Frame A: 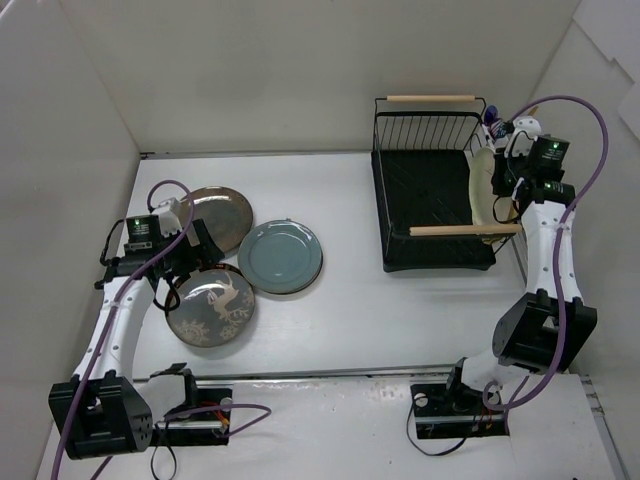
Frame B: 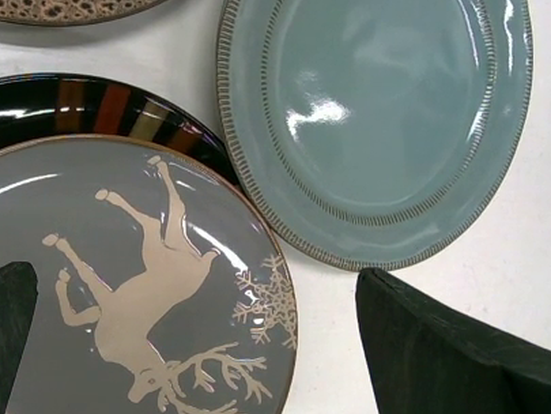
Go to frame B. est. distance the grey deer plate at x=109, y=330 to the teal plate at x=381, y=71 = 21 cm.
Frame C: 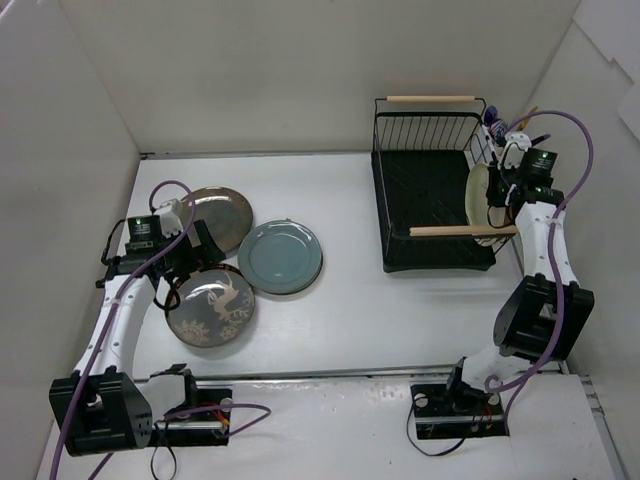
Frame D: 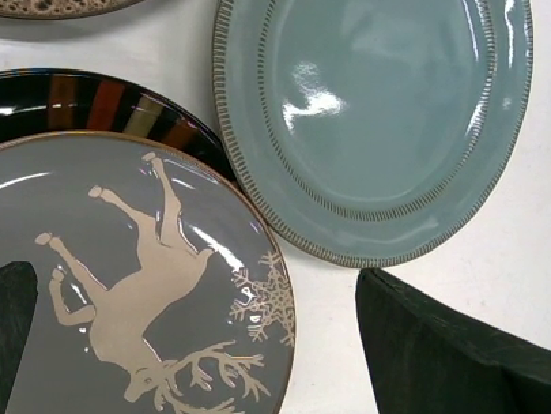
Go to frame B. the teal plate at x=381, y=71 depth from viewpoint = 32 cm.
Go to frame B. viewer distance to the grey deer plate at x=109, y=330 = 26 cm.
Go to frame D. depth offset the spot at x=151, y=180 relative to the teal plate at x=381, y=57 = -7 cm.
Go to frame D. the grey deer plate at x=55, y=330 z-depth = 24 cm.
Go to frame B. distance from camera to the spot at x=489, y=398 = 8 cm.
